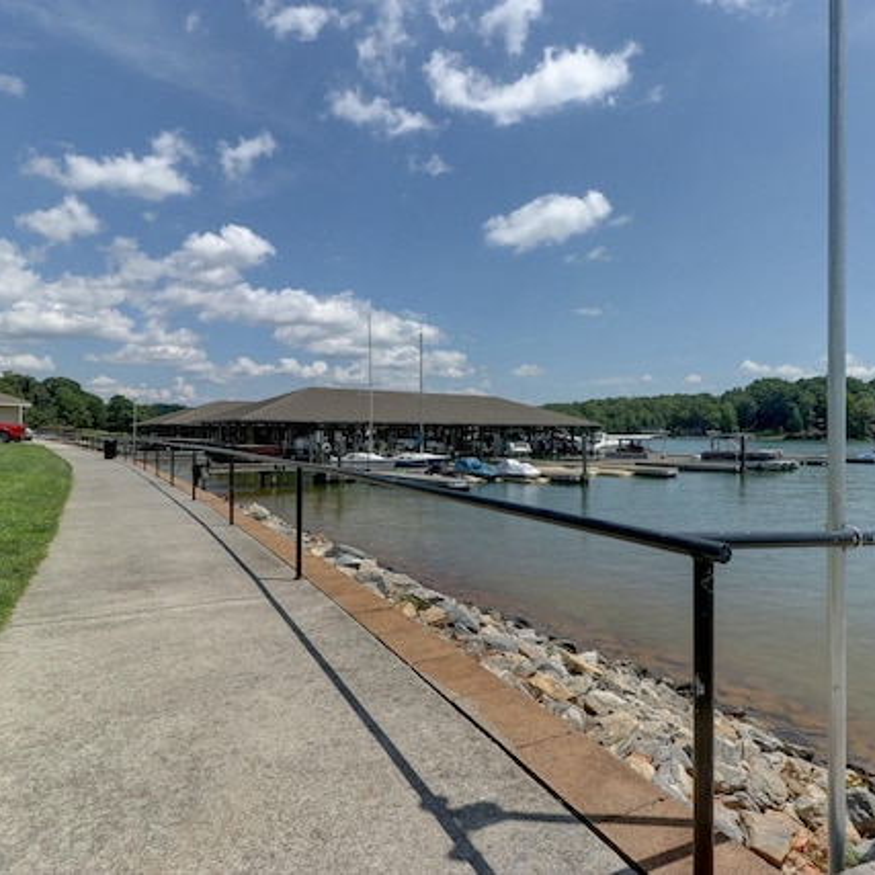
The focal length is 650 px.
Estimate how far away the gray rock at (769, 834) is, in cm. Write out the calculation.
Edge pixels: (742, 826), (798, 826)
Physical size ≈ 23.8 cm
Size in pixels = 798 − 742 = 56 px
Depth = focal length × physical size ÷ size in pixels = 650 × 23.8 ÷ 56 = 276.2 cm
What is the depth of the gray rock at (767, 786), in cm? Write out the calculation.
Edge pixels: (744, 761), (785, 804)
Physical size ≈ 38.8 cm
Size in pixels = √((785 − 744)² + (804 − 761)²) = 59 px
Depth = focal length × physical size ÷ size in pixels = 650 × 38.8 ÷ 59 = 427.5 cm
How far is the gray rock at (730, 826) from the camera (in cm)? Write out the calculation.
Edge pixels: (715, 801), (746, 845)
Physical size ≈ 22.0 cm
Size in pixels = √((746 − 715)² + (845 − 801)²) = 54 px
Depth = focal length × physical size ÷ size in pixels = 650 × 22.0 ÷ 54 = 264.8 cm
